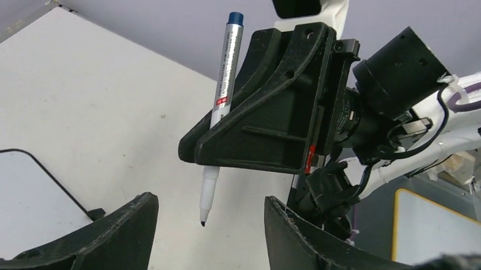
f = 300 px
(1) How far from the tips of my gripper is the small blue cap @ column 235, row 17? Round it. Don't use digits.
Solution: four inches
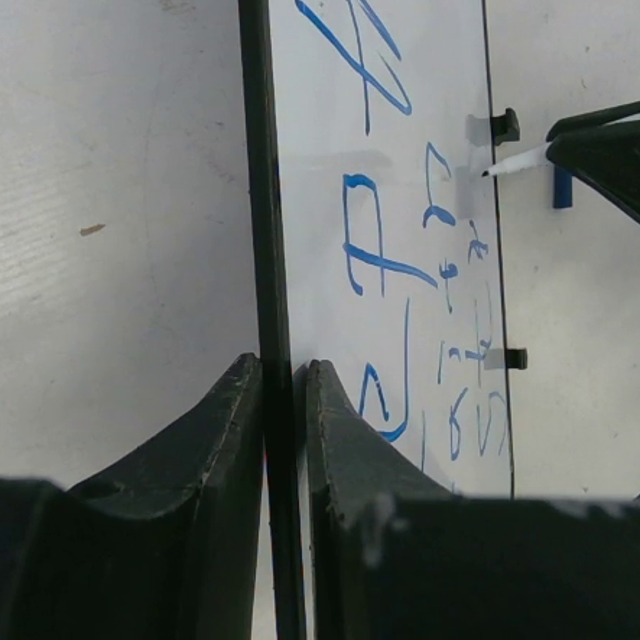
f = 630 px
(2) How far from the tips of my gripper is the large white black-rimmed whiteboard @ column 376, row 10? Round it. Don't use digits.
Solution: five inches
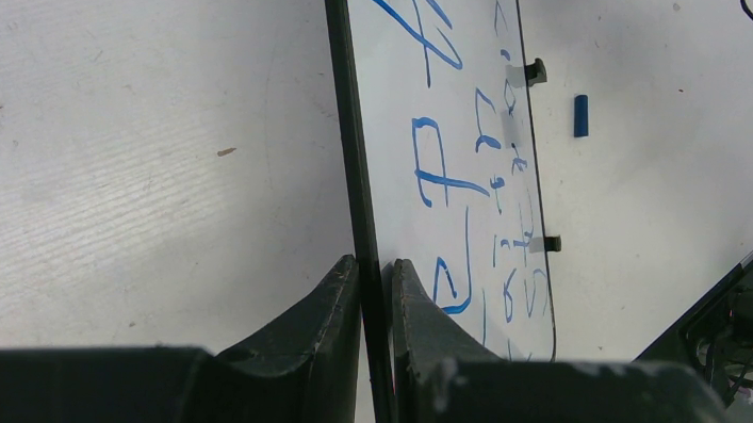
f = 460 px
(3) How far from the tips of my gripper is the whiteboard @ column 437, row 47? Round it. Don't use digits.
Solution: four inches
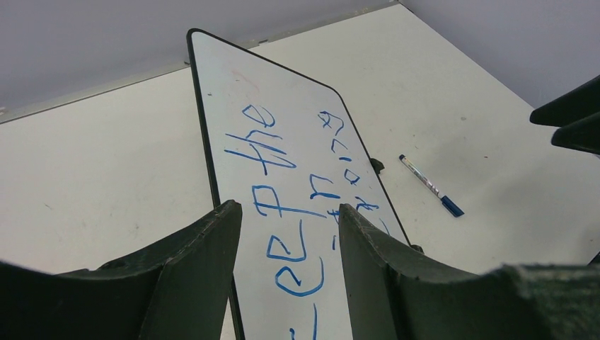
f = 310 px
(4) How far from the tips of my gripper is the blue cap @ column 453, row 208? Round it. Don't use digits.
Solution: eighteen inches
